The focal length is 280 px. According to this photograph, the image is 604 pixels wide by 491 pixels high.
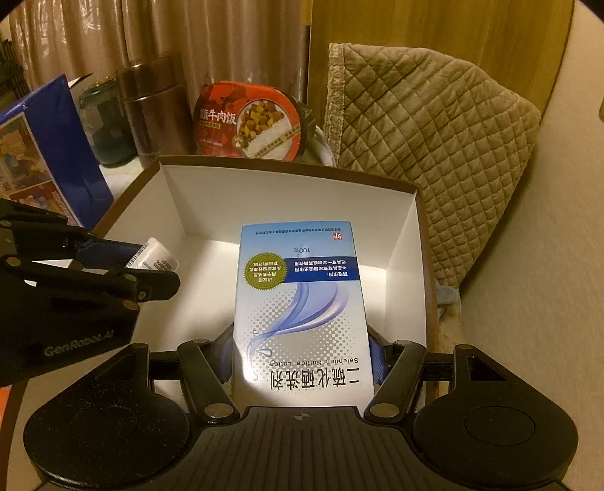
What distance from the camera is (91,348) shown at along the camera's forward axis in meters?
0.075

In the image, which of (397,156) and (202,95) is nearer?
(202,95)

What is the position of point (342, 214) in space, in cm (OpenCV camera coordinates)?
(3.7, -4.2, 25.2)

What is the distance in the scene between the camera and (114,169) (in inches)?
16.86

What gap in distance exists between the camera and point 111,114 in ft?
1.217

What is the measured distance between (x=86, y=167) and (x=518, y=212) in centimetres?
82.5

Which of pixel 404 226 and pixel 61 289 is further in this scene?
pixel 404 226

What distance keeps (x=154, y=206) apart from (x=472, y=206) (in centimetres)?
54.4

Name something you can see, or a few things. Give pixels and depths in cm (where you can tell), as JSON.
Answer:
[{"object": "lotion carton", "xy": [299, 313], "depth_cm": 11.8}, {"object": "open white box", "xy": [404, 234]}]

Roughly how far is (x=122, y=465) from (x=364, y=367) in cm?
9.1

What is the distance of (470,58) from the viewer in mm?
329

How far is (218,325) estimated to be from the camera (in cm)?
25.9

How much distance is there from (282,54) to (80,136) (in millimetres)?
1116

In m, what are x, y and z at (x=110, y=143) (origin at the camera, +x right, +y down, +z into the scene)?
(-0.350, -0.216, 0.403)

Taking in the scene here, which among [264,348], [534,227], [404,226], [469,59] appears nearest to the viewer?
[264,348]

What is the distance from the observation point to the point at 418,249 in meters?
0.191

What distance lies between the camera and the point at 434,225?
0.537 meters

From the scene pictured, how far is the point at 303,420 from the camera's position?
5.5 centimetres
